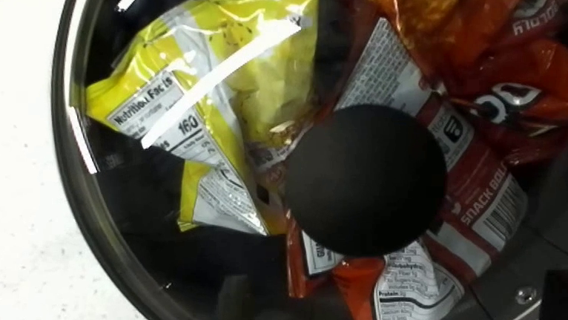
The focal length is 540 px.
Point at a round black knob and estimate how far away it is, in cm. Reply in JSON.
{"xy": [366, 170], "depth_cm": 19.4}
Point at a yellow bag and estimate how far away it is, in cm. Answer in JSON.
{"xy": [205, 93], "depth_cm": 22.3}
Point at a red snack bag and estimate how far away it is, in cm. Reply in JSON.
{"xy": [541, 86], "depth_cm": 23.7}
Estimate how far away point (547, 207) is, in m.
0.303
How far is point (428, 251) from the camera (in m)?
0.239
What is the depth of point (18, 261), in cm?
35.0
